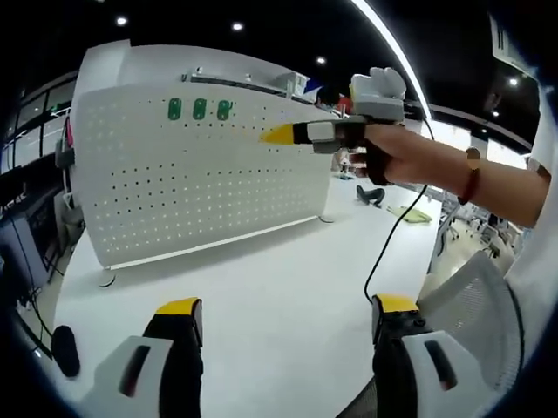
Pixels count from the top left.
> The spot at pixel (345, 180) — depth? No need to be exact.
149 centimetres
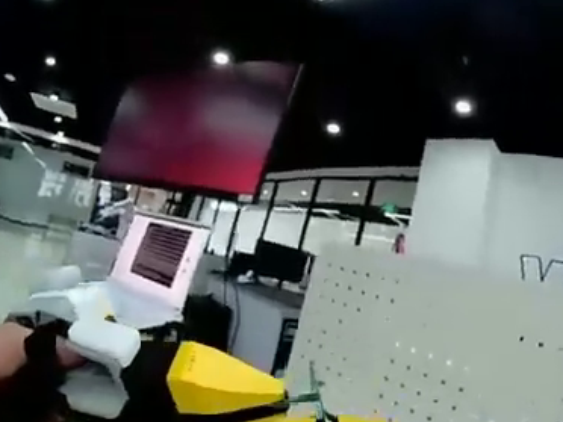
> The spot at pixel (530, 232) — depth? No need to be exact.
208 centimetres
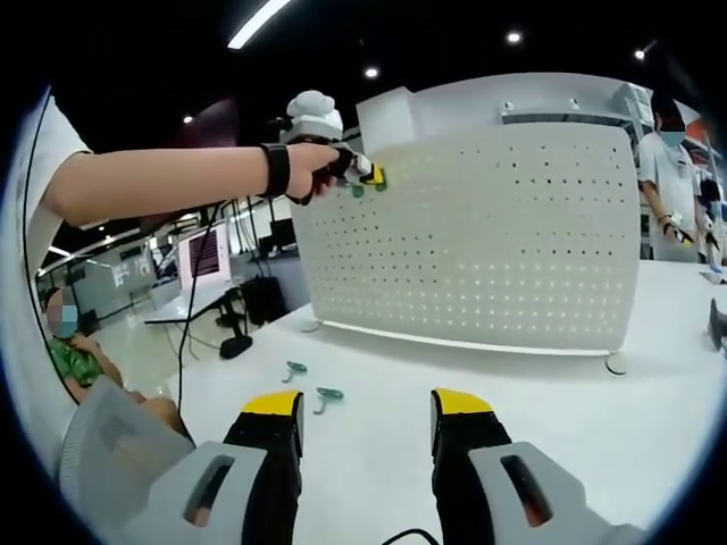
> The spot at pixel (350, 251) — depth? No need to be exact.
50 centimetres
